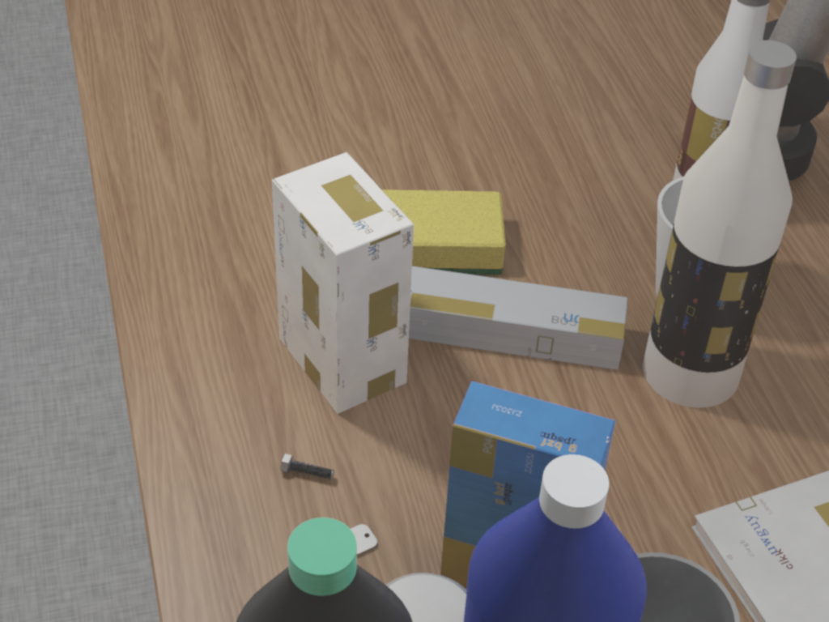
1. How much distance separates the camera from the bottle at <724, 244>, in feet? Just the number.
3.2
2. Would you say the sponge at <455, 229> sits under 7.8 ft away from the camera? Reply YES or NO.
YES.
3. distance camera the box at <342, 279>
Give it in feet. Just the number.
3.2
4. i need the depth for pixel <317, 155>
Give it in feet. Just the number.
4.2
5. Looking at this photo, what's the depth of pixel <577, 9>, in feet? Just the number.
4.8
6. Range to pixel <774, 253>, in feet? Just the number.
3.3
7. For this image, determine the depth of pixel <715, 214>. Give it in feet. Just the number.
3.2
